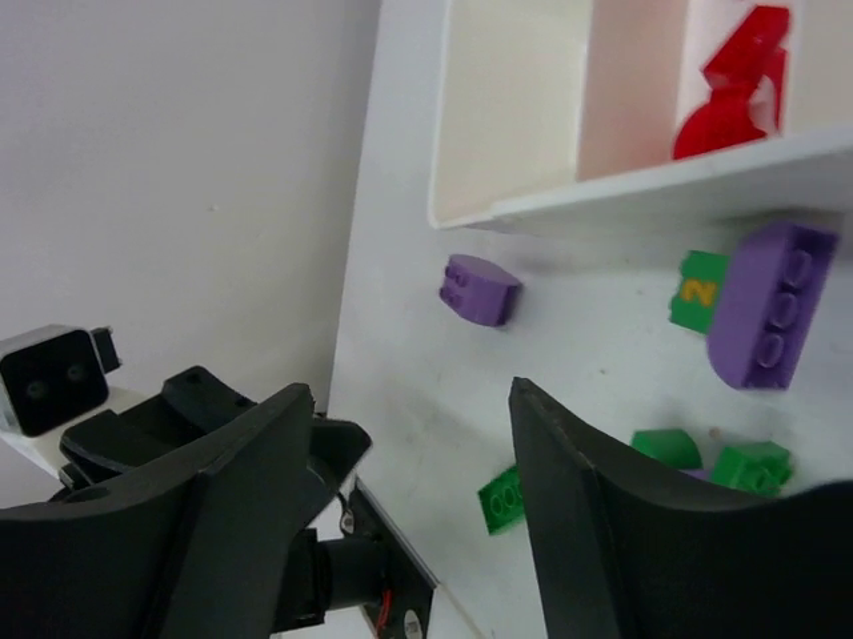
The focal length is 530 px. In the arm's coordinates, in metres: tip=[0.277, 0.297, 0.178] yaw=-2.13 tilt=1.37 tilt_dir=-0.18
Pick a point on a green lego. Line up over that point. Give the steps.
Green lego: pixel (691, 306)
Going straight down, the gripper lands at: (745, 412)
Gap right in the image ≈ 0.005 m (as if seen from straight overhead; perspective puts the point's pixel left of the landing spot)
Gap up in the image ≈ 0.041 m
Image right, in the arm's axes = (cos(yaw), sin(yaw)) = (cos(-2.13), sin(-2.13)) = (-0.531, -0.848)
Image up, in the arm's axes = (-sin(yaw), cos(yaw)) = (0.848, -0.531)
Move = gap right * image right + gap up * image up = 0.005 * (-0.531, -0.848) + 0.041 * (0.848, -0.531) = (0.032, -0.026) m
New position = tip + move = (0.277, 0.297) + (0.032, -0.026) = (0.309, 0.271) m
Distance to move = sqrt(0.032^2 + (-0.026)^2) = 0.041 m
Lined up already (within 0.02 m)? 0.041 >= 0.02, so no
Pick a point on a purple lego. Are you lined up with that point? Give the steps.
Purple lego: pixel (777, 273)
Going straight down, the gripper lands at: (745, 412)
Gap right in the image ≈ 0.041 m
Gap up in the image ≈ 0.042 m
Image right, in the arm's axes = (cos(yaw), sin(yaw)) = (cos(-2.13), sin(-2.13)) = (-0.531, -0.848)
Image up, in the arm's axes = (-sin(yaw), cos(yaw)) = (0.848, -0.531)
Move = gap right * image right + gap up * image up = 0.041 * (-0.531, -0.848) + 0.042 * (0.848, -0.531) = (0.014, -0.057) m
New position = tip + move = (0.277, 0.297) + (0.014, -0.057) = (0.291, 0.240) m
Distance to move = sqrt(0.014^2 + (-0.057)^2) = 0.059 m
Lined up (within 0.02 m)? 0.059 >= 0.02, so no
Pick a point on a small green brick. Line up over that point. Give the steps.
Small green brick: pixel (756, 469)
Going straight down, the gripper lands at: (745, 412)
Gap right in the image ≈ 0.013 m
Gap up in the image ≈ -0.023 m
Image right, in the arm's axes = (cos(yaw), sin(yaw)) = (cos(-2.13), sin(-2.13)) = (-0.531, -0.848)
Image up, in the arm's axes = (-sin(yaw), cos(yaw)) = (0.848, -0.531)
Move = gap right * image right + gap up * image up = 0.013 * (-0.531, -0.848) + (-0.023) * (0.848, -0.531) = (-0.026, 0.001) m
New position = tip + move = (0.277, 0.297) + (-0.026, 0.001) = (0.251, 0.298) m
Distance to move = sqrt((-0.026)^2 + 0.001^2) = 0.026 m
Lined up already (within 0.02 m)? 0.026 >= 0.02, so no
